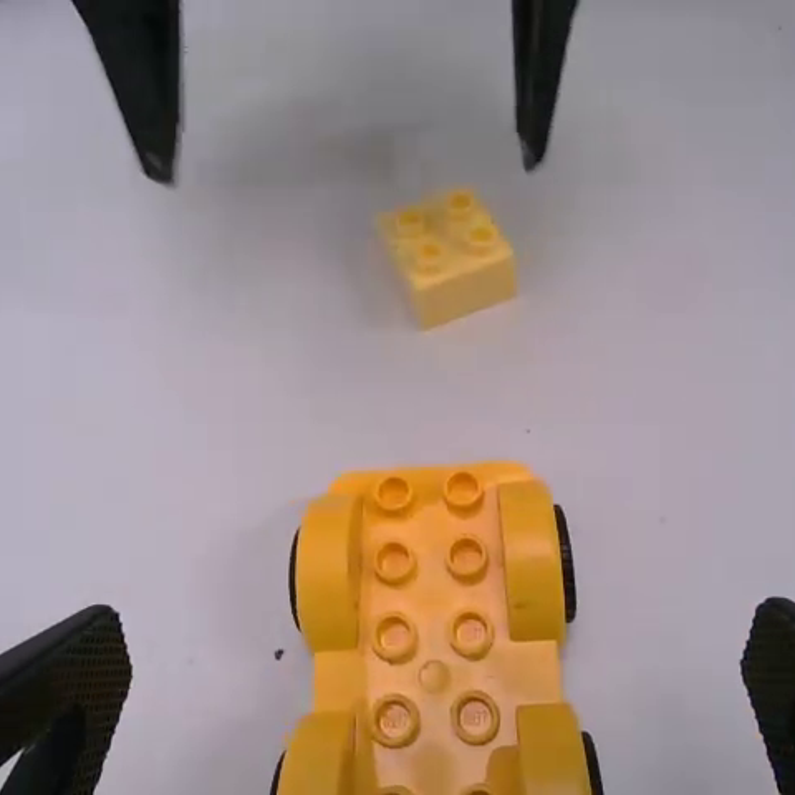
In the pointing direction, the distance still to close between the jaws and the block at (448, 249) is 12 cm.
Lining up the fingers on the block at (448, 249) means moving them 0 cm right and 3 cm up.
